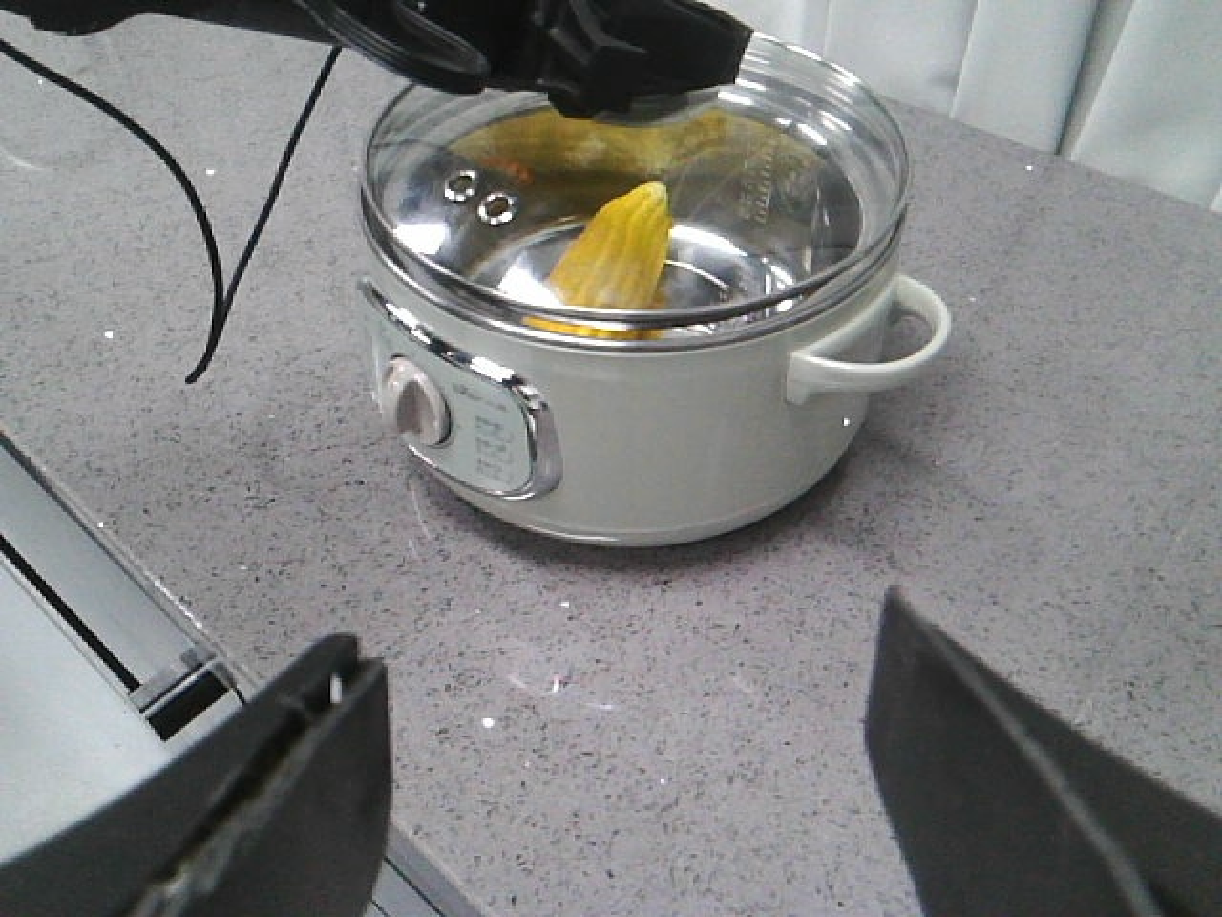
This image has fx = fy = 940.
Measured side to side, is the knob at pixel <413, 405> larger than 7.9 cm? No.
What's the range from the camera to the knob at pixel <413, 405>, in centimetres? I'd say 38.2 cm.
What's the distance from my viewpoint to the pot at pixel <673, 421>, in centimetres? Estimated at 35.7 cm.
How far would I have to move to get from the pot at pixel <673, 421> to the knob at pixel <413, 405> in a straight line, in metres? Approximately 0.107 m.
